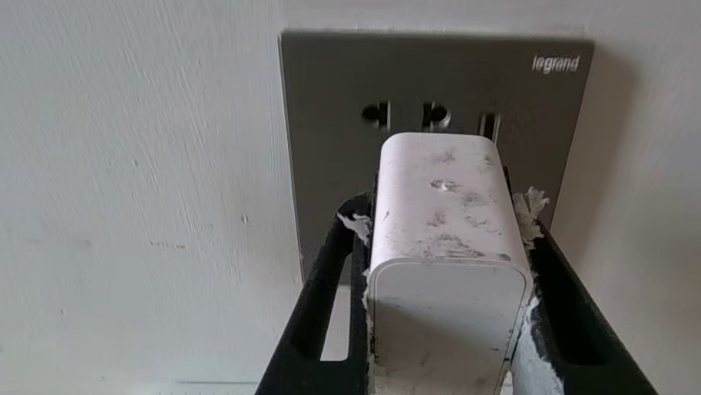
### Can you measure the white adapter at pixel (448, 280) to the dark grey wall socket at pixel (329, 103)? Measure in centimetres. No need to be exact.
They're about 8 cm apart.

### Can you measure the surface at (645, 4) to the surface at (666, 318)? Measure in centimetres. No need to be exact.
They're about 12 cm apart.

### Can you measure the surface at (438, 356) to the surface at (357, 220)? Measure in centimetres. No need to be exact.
They're about 4 cm apart.

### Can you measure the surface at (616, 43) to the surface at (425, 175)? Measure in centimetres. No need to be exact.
They're about 8 cm apart.

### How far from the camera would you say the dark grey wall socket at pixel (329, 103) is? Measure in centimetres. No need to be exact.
About 15 cm.

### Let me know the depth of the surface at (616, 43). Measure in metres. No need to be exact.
0.14 m from the camera.

